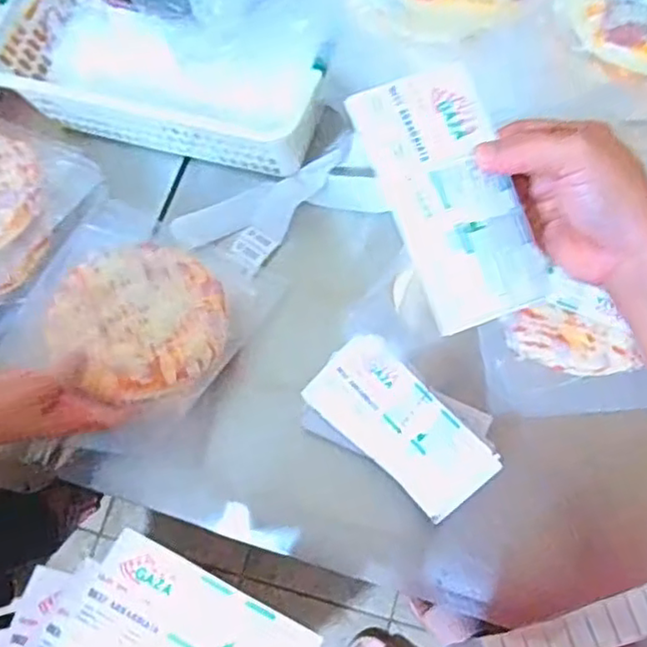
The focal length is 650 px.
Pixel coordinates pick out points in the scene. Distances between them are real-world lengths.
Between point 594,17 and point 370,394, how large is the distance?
0.35m

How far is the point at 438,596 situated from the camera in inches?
20.98

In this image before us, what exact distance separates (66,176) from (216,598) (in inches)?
16.71

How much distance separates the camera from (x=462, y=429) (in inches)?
20.61

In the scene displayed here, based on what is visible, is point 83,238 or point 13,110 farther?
point 13,110

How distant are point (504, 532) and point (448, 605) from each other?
0.255 ft

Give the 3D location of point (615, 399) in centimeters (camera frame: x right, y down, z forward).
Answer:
(25.7, 6.7, 54.3)

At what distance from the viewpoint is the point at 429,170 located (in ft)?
1.11

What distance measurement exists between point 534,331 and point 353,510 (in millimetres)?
230

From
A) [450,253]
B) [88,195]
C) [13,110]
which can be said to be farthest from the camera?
[13,110]

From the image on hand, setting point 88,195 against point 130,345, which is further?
point 88,195

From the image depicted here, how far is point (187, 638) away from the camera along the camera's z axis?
394 mm

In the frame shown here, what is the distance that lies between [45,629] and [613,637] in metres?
0.42

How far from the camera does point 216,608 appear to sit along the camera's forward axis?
39.7 cm

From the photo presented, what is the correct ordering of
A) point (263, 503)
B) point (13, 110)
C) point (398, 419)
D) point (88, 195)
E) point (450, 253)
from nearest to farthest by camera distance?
point (450, 253), point (398, 419), point (263, 503), point (88, 195), point (13, 110)

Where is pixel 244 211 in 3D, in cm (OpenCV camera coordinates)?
(-7.5, -10.9, 65.5)

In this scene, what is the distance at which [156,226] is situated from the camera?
66.2 centimetres

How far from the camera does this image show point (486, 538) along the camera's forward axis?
0.54m

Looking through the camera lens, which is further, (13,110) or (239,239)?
(13,110)

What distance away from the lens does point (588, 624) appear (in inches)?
19.84

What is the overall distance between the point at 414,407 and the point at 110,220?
0.35 m

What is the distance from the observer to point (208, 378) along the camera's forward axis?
0.58 m

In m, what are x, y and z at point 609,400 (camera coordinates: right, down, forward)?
(0.252, 0.068, 0.546)
